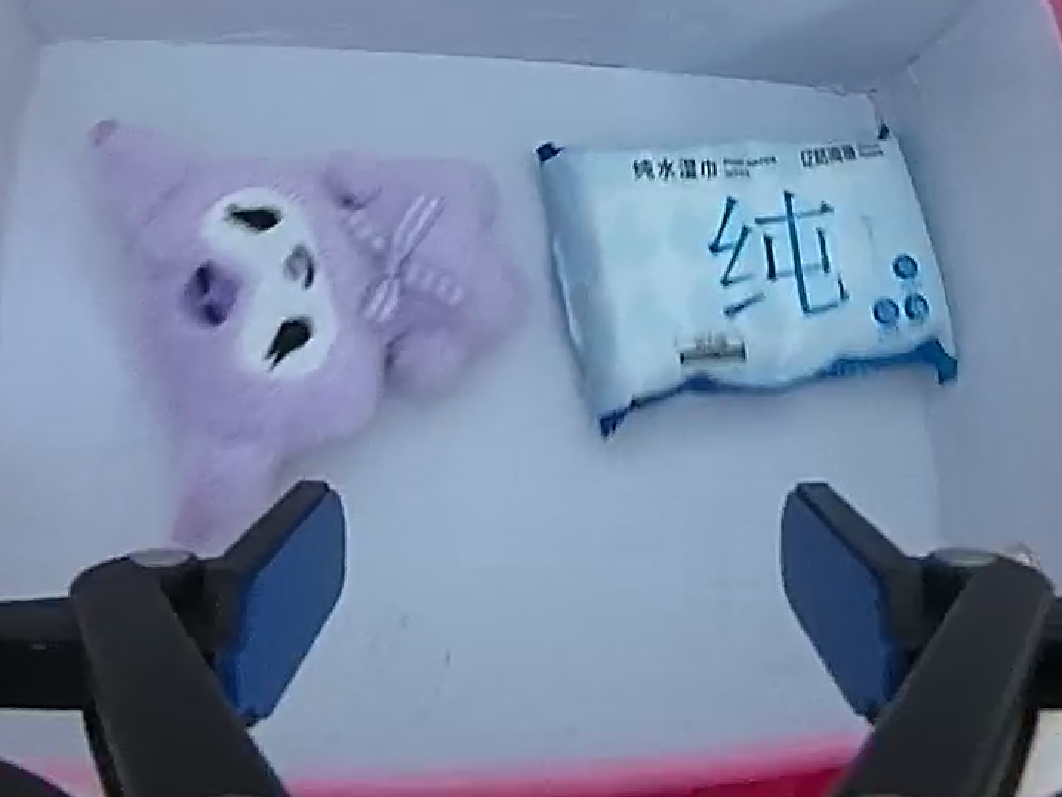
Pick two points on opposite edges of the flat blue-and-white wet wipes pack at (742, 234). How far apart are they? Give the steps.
True size ≈ 7.6 cm
Endpoints: (728, 143), (768, 392)
Size in the image = √((768 - 728)² + (392 - 143)²) = 252 px
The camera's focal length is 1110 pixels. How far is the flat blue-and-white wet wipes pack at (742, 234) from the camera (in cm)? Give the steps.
Depth = focal length × true size / size in the image = 1110 × 7.6 / 252 = 33.5 cm
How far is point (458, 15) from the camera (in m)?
0.317
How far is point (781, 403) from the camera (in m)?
0.321
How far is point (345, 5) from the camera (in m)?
0.307
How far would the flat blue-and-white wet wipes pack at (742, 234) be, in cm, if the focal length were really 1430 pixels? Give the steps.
Depth = focal length × true size / size in the image = 1430 × 7.6 / 252 = 43.1 cm
